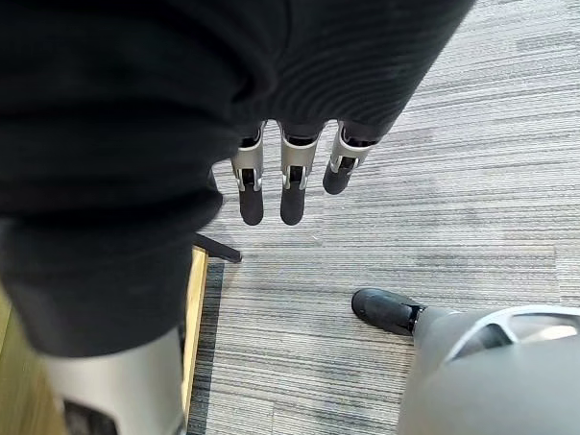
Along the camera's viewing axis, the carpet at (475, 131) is 21.4 inches out.
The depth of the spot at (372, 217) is 22.0 inches.
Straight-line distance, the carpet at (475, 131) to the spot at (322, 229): 12.9 inches.
